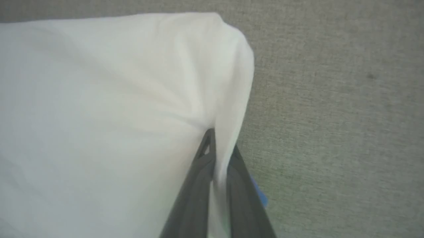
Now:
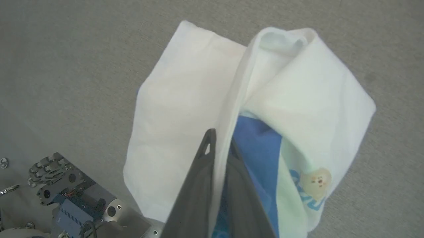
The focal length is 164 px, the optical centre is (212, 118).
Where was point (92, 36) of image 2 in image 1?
out of view
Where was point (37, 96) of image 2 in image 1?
out of view
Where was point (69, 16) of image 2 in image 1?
out of view
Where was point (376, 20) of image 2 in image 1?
out of view
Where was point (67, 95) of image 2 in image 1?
out of view
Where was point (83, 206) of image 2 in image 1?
out of view
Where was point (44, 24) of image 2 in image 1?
out of view
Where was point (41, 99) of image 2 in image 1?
out of view
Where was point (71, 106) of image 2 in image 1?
out of view
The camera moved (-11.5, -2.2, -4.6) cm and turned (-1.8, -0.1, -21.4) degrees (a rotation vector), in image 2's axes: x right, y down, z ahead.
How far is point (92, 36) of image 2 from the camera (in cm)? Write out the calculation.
In image 1: out of view, so can't triangulate
Estimated depth ≈ 21.5 cm
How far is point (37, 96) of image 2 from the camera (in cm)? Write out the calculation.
In image 1: out of view, so can't triangulate
Estimated depth ≈ 22.4 cm
